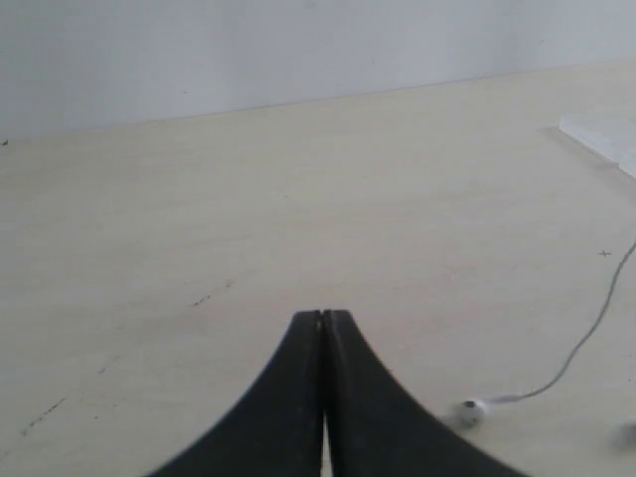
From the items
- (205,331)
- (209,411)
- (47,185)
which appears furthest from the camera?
(47,185)

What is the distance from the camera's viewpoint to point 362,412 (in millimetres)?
74

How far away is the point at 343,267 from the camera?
0.393m

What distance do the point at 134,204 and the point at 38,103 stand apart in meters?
0.235

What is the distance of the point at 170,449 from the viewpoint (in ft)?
0.912

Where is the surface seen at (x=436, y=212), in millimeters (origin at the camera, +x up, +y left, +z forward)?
(4, -110, 447)

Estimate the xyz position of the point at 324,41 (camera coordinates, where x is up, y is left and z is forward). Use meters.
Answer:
(0.224, -0.010, 0.628)

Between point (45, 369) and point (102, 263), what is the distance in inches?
4.14

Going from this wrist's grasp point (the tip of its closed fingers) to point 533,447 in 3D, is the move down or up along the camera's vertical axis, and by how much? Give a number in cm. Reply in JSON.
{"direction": "down", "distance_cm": 9.4}

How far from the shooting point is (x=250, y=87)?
644 mm

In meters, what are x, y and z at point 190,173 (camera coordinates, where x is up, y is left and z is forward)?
(0.047, 0.136, 0.530)

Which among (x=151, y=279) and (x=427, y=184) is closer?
(x=151, y=279)

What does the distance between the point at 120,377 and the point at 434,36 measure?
55.7 cm

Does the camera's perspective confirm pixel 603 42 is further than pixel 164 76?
Yes

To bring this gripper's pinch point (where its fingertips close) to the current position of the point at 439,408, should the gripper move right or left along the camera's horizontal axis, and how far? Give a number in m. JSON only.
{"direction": "right", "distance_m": 0.071}

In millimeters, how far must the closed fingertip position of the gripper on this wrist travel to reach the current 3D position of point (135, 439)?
218

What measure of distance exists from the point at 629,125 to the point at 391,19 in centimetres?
30.7

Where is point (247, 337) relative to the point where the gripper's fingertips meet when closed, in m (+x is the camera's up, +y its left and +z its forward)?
(-0.052, 0.049, 0.220)

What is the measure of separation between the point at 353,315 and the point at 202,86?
0.405 meters

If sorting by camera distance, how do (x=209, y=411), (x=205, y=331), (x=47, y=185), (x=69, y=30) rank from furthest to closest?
(x=69, y=30), (x=47, y=185), (x=205, y=331), (x=209, y=411)

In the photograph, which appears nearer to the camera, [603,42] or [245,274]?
[245,274]

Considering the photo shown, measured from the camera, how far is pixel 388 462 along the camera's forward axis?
6.0cm

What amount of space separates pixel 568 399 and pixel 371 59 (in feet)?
1.607

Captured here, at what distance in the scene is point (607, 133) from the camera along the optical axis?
0.547 m

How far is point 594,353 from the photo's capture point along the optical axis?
315 mm

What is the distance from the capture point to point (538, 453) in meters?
0.265

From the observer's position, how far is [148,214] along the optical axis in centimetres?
46.9
